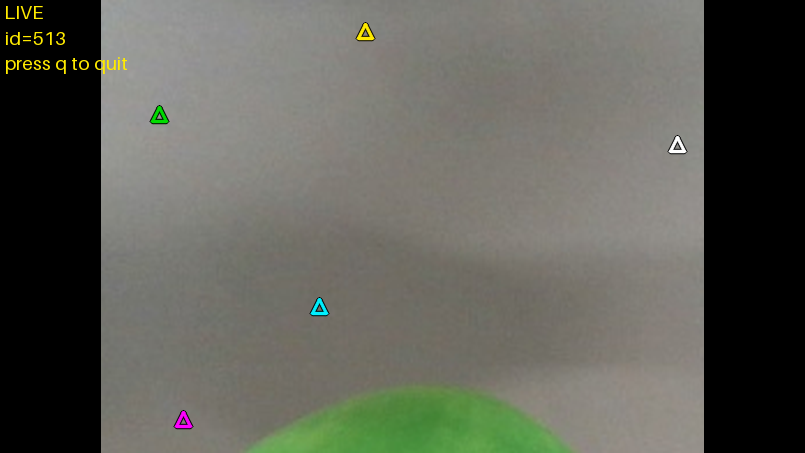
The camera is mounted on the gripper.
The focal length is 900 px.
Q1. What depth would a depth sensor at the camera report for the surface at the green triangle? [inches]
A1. 10.0

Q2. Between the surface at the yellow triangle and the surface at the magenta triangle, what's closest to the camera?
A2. surface at the yellow triangle

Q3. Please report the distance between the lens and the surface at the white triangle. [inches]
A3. 8.9

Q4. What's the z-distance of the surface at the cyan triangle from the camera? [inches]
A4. 10.8

